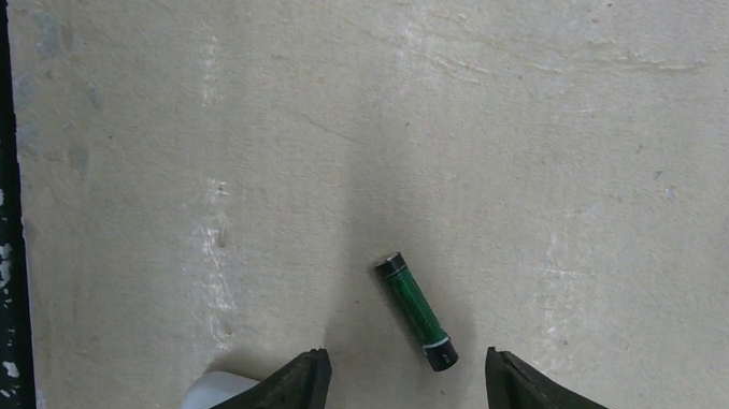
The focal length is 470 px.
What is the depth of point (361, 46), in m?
0.146
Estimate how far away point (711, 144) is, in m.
0.160
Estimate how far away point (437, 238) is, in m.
0.159
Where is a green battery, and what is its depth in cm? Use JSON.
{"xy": [392, 271], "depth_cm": 15.1}
